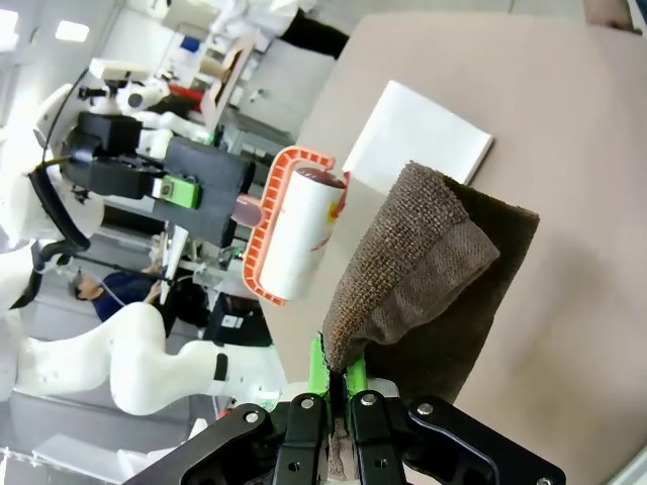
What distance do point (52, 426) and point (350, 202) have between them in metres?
3.16

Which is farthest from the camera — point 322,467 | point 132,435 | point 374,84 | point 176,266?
point 132,435

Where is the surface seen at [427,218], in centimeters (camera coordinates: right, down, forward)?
(3.3, -1.0, 11.4)

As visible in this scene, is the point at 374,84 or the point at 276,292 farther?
the point at 374,84

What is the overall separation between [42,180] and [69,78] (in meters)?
4.41

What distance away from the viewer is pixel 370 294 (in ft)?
0.39

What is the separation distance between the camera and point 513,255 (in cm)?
14.0

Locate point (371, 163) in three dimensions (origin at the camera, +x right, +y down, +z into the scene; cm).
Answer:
(4.9, -8.9, 36.9)

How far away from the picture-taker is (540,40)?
0.29 meters

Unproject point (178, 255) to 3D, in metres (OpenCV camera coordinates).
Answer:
(-0.832, 0.027, 2.025)

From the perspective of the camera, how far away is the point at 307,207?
11.05 inches

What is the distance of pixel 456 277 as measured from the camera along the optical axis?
117mm

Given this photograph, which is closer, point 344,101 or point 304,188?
point 304,188

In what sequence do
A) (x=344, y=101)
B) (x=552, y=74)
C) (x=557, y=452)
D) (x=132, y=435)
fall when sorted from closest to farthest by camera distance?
(x=557, y=452), (x=552, y=74), (x=344, y=101), (x=132, y=435)

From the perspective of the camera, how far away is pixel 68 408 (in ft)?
8.00

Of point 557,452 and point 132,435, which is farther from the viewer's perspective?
point 132,435

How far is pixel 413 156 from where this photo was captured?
355 millimetres

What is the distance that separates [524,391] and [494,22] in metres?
0.40

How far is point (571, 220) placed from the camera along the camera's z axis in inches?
9.60

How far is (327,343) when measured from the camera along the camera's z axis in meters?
0.12

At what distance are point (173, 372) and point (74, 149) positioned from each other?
1.414ft

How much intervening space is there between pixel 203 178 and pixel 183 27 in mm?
5572

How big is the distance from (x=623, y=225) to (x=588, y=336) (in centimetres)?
8.4
